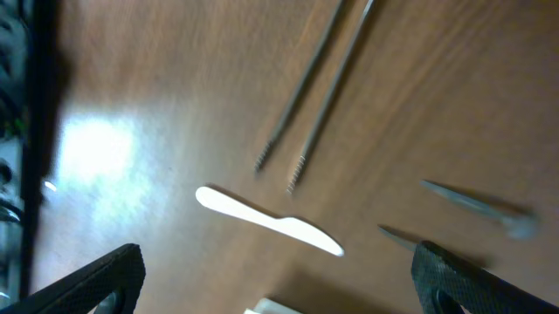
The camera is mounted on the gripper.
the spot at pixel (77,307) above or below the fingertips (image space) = below
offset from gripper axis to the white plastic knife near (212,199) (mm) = left 75 and down 108
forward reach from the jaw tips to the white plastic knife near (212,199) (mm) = 193
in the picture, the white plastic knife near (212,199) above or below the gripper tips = above
